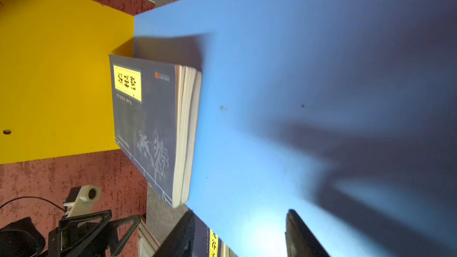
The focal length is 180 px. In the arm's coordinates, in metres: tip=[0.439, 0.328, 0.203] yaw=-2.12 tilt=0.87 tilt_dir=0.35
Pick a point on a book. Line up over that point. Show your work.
Book: pixel (155, 88)
Spot straight below the gripper: (272, 200)
Gap right in the image ≈ -0.113 m
Gap up in the image ≈ 0.085 m
Image right, in the arm's axes = (cos(yaw), sin(yaw)) = (cos(-2.12), sin(-2.12)) = (-0.522, -0.853)
Image up, in the arm's axes = (-sin(yaw), cos(yaw)) = (0.853, -0.522)
Move = gap right × image right + gap up × image up = -0.113 × (-0.522, -0.853) + 0.085 × (0.853, -0.522) = (0.131, 0.052) m
Target = tip + move = (0.439, 0.328) + (0.131, 0.052) = (0.570, 0.380) m
Length of the move = √(0.131² + 0.052²) = 0.141 m
Lined up to begin with (within 0.02 m)? 0.141 ≥ 0.02, so no
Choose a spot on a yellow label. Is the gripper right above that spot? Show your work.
Yellow label: pixel (127, 77)
Spot straight below the gripper: (272, 200)
Gap right in the image ≈ -0.187 m
Gap up in the image ≈ 0.107 m
Image right, in the arm's axes = (cos(yaw), sin(yaw)) = (cos(-2.12), sin(-2.12)) = (-0.522, -0.853)
Image up, in the arm's axes = (-sin(yaw), cos(yaw)) = (0.853, -0.522)
Move = gap right × image right + gap up × image up = -0.187 × (-0.522, -0.853) + 0.107 × (0.853, -0.522) = (0.189, 0.104) m
Target = tip + move = (0.439, 0.328) + (0.189, 0.104) = (0.628, 0.432) m
Length of the move = √(0.189² + 0.104²) = 0.216 m
Lined up (within 0.02 m)? 0.216 ≥ 0.02, so no
